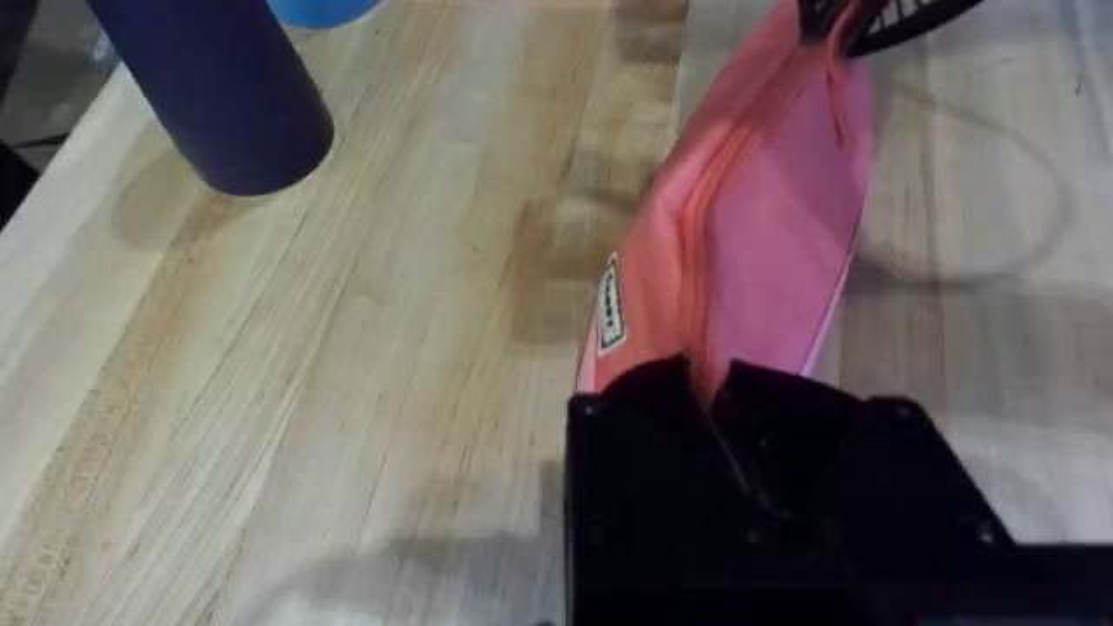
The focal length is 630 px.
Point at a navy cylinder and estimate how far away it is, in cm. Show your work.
Location: (211, 58)
Endpoints: (156, 113), (284, 35)
Span in pixels = sqrt((284 - 156)^2 + (113 - 35)^2) = 150 px
True span: about 6.6 cm
Depth = focal length * true span / span in pixels = 630 * 6.6 / 150 = 27.7 cm
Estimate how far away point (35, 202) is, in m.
0.323
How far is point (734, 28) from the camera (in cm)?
37.2
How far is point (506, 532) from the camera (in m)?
0.249
